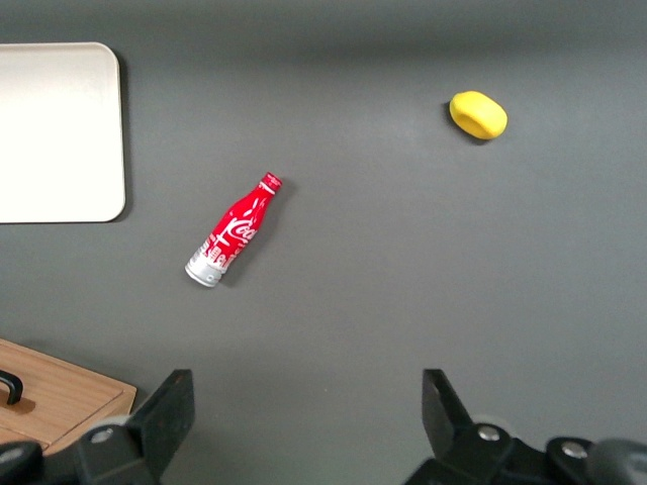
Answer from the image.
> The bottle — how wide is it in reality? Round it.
5 cm
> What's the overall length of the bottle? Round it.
19 cm
